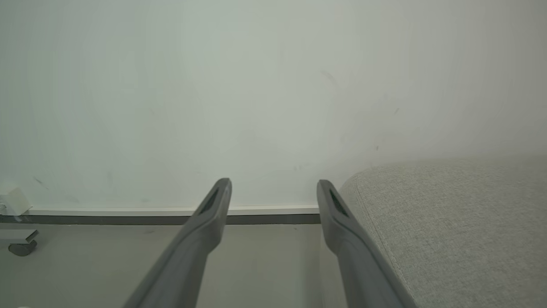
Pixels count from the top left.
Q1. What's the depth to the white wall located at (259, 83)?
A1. Around 50.7 cm.

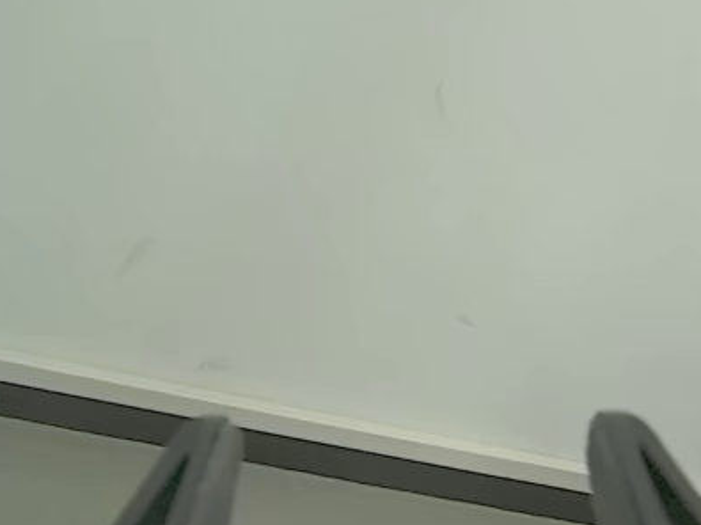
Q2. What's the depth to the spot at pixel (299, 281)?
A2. Around 73.5 cm.

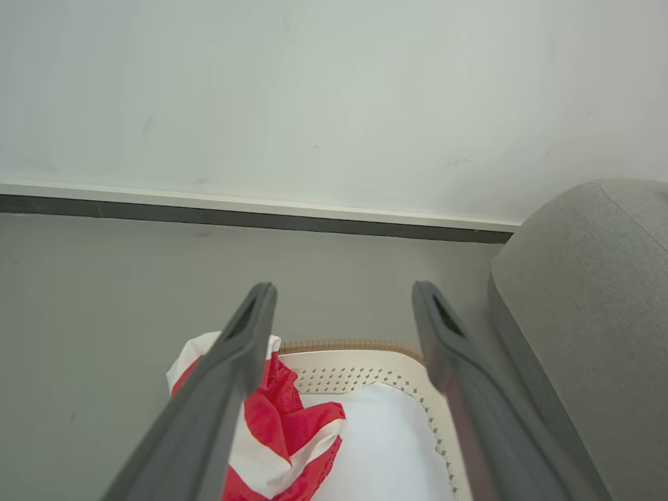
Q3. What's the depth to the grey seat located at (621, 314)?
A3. Around 39.9 cm.

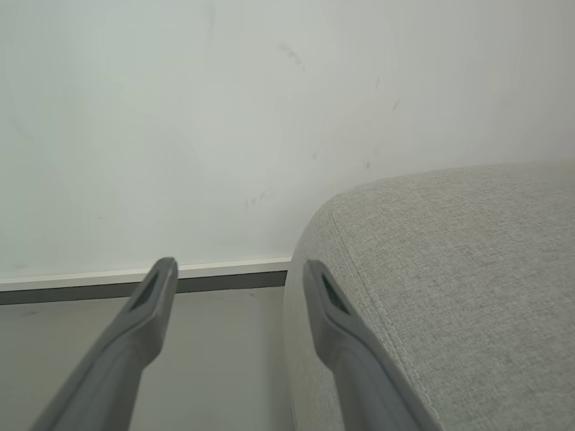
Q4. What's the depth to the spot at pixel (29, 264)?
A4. Around 57.4 cm.

